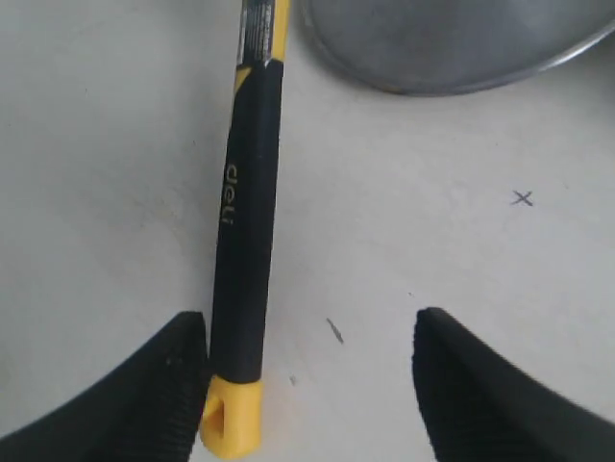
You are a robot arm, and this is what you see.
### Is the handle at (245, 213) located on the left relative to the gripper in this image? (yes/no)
yes

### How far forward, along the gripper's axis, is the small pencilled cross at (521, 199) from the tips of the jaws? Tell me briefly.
3.9 in forward.

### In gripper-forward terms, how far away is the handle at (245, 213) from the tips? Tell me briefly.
Approx. 3.8 in.

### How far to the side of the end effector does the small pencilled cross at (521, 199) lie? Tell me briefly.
Just about 3.7 in right.

